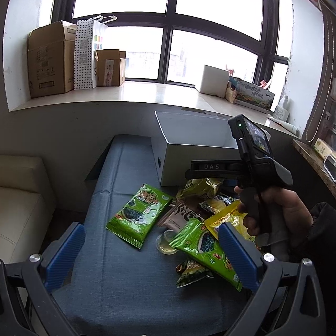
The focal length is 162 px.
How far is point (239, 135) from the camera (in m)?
0.200
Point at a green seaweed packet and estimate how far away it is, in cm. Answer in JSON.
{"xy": [139, 214], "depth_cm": 31.6}
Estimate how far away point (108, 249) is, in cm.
26.5
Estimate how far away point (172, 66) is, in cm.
88.9
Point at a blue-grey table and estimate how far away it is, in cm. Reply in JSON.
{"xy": [114, 278], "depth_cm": 22.3}
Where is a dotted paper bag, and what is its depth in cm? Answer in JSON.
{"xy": [85, 55], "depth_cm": 57.1}
